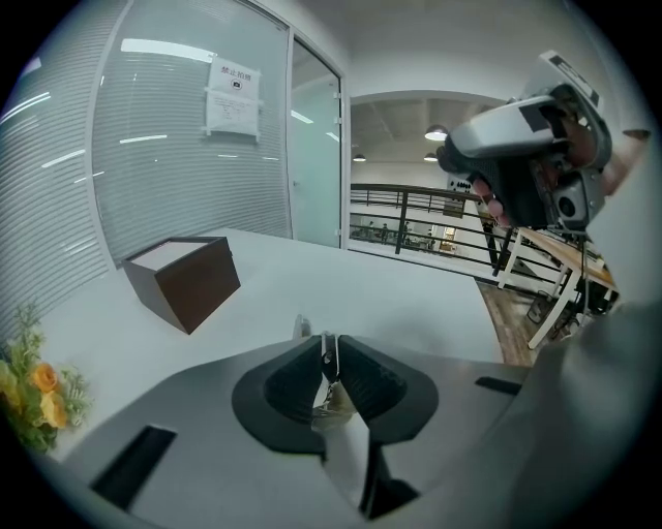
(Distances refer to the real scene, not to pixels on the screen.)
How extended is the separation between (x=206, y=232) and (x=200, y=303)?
2.188 ft

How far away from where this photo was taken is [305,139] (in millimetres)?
1168

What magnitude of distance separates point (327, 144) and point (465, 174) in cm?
181.3

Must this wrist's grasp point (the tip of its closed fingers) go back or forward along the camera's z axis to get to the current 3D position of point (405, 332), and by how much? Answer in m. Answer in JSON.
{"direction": "forward", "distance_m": 0.063}

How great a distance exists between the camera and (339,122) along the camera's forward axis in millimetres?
1512

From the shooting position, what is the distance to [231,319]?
0.631 ft

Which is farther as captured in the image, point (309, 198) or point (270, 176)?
point (309, 198)

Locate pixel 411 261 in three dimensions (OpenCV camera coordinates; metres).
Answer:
(1.068, 0.003, 1.918)

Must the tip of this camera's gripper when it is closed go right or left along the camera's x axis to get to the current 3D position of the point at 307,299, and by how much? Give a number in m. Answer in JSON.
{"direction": "left", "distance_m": 0.043}

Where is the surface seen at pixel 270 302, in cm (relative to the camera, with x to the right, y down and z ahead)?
(-9.2, 6.3, 23.0)

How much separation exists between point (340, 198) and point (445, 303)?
1.953 m

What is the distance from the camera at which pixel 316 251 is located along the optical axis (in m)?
0.412

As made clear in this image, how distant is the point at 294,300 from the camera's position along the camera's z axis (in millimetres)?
236

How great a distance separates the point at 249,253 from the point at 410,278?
39.8 centimetres

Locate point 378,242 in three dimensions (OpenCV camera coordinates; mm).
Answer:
(775, -313, 2442)

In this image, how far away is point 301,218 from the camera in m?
1.443

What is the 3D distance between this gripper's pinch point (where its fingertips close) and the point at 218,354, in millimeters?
149

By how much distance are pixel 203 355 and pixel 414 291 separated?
31.8 cm

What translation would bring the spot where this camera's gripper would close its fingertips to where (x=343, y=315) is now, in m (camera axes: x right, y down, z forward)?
(0.011, 0.020, 0.095)

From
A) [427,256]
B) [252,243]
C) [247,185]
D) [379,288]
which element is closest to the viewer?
[379,288]

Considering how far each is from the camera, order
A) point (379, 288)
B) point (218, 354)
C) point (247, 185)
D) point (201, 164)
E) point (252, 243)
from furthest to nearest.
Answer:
point (247, 185), point (201, 164), point (252, 243), point (379, 288), point (218, 354)

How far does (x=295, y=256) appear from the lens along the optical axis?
38.2 centimetres

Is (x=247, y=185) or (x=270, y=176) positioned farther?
(x=270, y=176)

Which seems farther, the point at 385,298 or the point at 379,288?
the point at 379,288

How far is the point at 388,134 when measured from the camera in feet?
11.115

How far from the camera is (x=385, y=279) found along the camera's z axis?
28.6 cm

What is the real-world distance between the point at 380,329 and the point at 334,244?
2035mm
